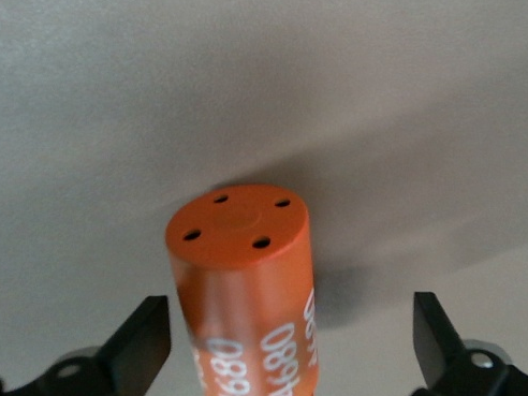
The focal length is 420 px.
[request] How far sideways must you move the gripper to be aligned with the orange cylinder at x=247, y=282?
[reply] It's 10 mm left.
